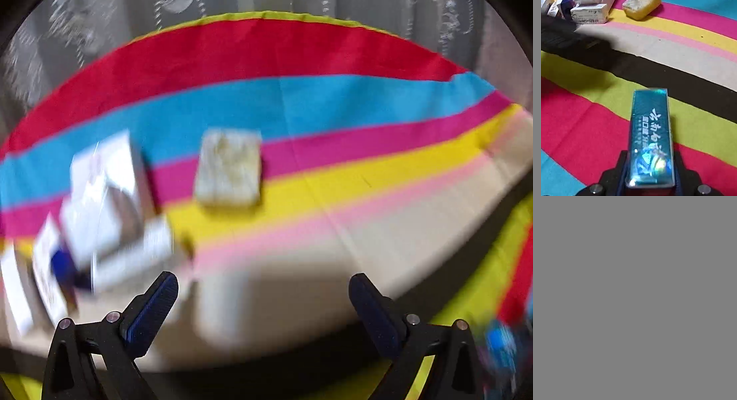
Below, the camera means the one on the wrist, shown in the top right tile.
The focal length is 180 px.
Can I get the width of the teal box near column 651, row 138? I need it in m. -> 0.026 m.
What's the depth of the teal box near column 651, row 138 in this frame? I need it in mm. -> 105 mm.
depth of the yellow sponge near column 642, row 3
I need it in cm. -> 26.2 cm.
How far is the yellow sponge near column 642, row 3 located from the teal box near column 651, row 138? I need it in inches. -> 10.2 in.
